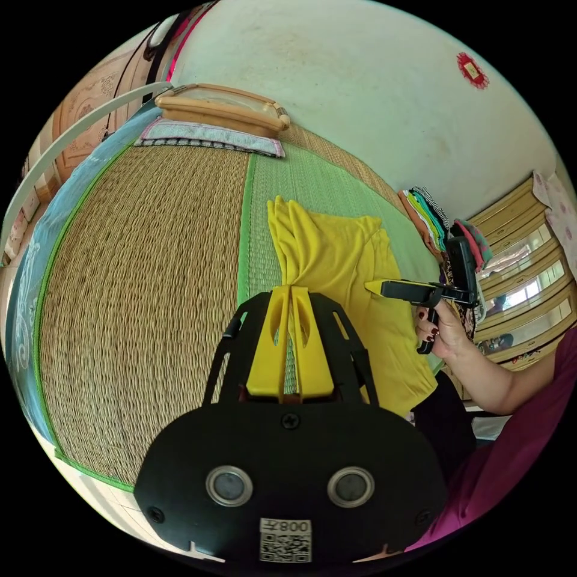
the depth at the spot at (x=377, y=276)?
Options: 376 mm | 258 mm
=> 376 mm
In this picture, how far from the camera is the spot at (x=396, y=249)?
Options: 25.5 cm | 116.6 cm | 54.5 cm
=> 54.5 cm
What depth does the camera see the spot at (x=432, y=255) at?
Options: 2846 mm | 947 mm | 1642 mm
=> 947 mm
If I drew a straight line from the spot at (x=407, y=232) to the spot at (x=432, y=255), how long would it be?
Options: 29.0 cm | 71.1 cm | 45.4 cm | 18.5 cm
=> 45.4 cm
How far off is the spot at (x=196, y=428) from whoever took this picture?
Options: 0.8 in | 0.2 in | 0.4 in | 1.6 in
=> 1.6 in
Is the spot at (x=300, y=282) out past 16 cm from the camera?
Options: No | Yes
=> Yes
